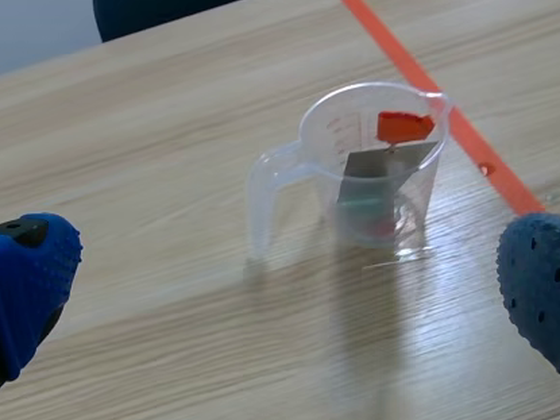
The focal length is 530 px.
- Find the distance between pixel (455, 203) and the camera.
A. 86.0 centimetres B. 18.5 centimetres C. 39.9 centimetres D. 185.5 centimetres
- C
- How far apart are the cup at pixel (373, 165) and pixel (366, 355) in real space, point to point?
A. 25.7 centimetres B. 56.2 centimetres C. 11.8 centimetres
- C
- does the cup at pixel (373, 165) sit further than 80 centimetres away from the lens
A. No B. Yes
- A
